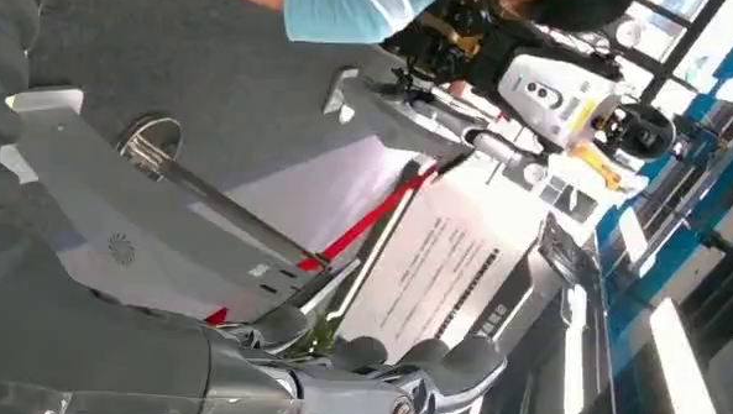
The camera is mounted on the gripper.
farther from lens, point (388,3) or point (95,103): point (95,103)
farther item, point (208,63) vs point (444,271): point (444,271)
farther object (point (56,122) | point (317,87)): point (317,87)
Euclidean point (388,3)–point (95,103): 144 cm
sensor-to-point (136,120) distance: 206 cm
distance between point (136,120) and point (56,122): 47 cm
